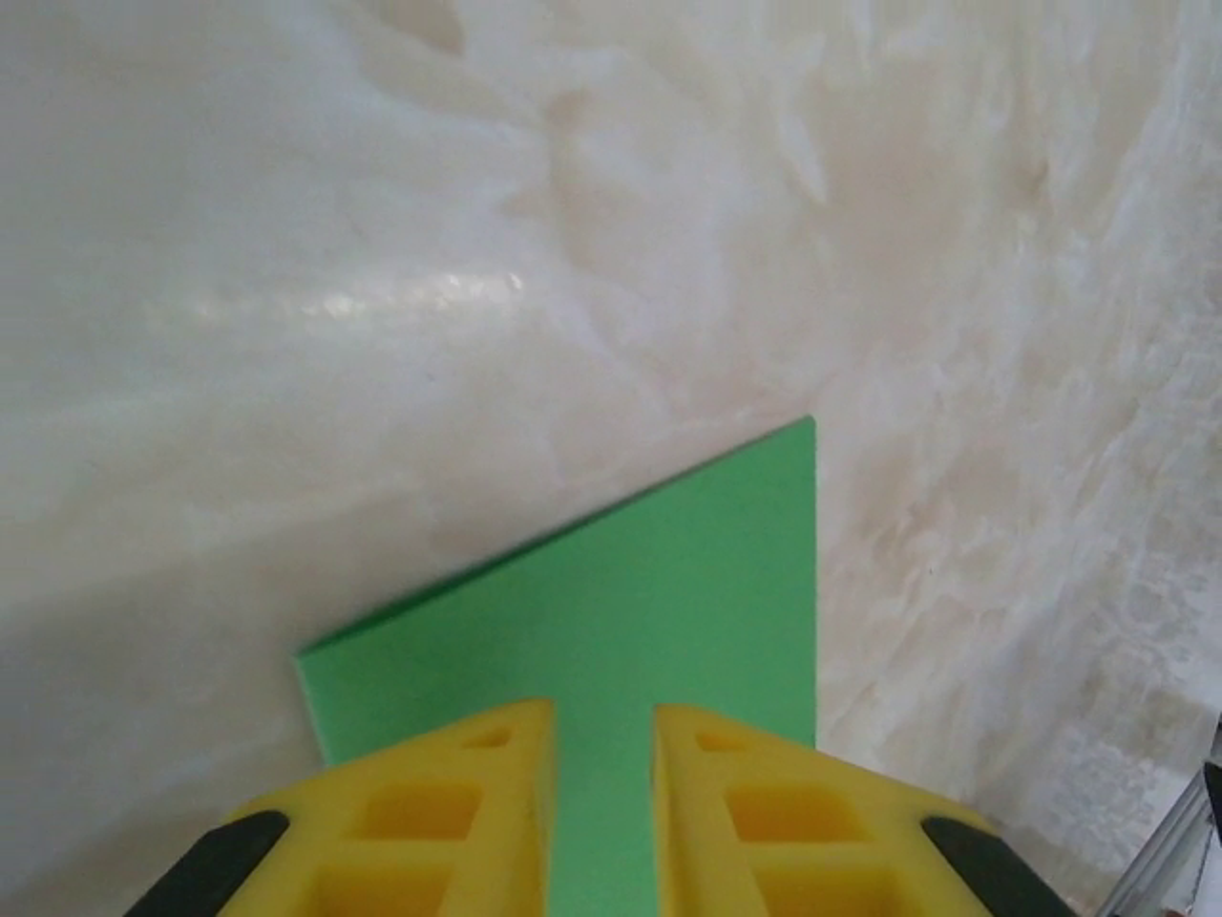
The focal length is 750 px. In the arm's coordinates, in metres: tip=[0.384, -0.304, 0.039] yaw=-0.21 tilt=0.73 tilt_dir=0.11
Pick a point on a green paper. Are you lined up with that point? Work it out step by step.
Green paper: pixel (659, 574)
Going straight down, the gripper lands at: (514, 675)
Error right in the image ≈ 0.028 m
Error up in the image ≈ 0.009 m
Image right, in the arm's axes = (cos(yaw), sin(yaw)) = (cos(-0.21), sin(-0.21)) = (0.978, -0.208)
Image up, in the arm's axes = (-sin(yaw), cos(yaw)) = (0.208, 0.978)
Move = error right × image right + error up × image up = 0.028 × (0.978, -0.208) + 0.009 × (0.208, 0.978) = (0.029, 0.003) m
Target = tip + move = (0.384, -0.304) + (0.029, 0.003) = (0.413, -0.301) m
Distance to move = √(0.029² + 0.003²) = 0.029 m
Lined up (within 0.02 m)? 0.029 ≥ 0.02, so no
